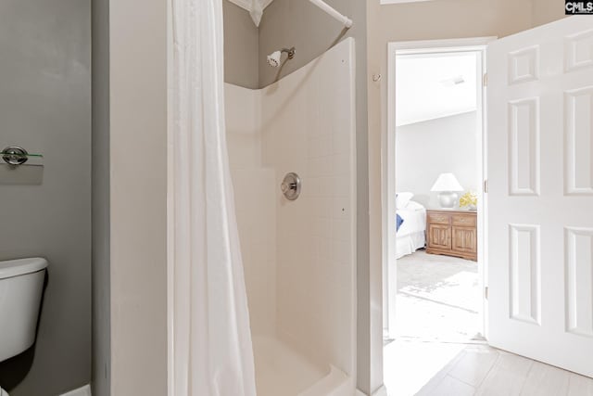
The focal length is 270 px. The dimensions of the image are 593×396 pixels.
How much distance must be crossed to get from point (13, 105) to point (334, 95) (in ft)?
4.77

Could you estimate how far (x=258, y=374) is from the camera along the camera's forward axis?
141 centimetres

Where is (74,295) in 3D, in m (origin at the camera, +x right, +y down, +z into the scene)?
(-1.10, 0.48, 1.34)

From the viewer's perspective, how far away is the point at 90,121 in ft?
4.50

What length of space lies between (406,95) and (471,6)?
2388 millimetres

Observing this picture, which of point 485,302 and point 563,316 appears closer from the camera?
point 563,316

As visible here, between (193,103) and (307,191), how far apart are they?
0.85 meters

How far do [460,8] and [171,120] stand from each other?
217cm

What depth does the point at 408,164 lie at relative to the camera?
18.9 feet

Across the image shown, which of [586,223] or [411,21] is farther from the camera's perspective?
[411,21]

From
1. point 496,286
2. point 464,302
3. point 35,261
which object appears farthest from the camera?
point 464,302

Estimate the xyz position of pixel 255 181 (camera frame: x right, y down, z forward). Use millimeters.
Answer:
(-261, -106, 1722)

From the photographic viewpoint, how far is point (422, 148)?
18.2 ft

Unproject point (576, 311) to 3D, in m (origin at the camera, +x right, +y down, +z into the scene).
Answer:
(1.54, 0.62, 1.50)

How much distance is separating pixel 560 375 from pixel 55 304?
2.65 metres

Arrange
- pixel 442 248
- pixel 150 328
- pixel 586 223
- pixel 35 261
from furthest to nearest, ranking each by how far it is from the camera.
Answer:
pixel 442 248 → pixel 586 223 → pixel 35 261 → pixel 150 328

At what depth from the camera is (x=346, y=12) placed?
1.27 m

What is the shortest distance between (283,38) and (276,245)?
1271 millimetres

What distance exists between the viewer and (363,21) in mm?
1192

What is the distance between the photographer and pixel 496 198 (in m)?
1.76

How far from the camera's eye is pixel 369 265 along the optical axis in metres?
1.20

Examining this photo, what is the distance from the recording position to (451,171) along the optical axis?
5.14 meters
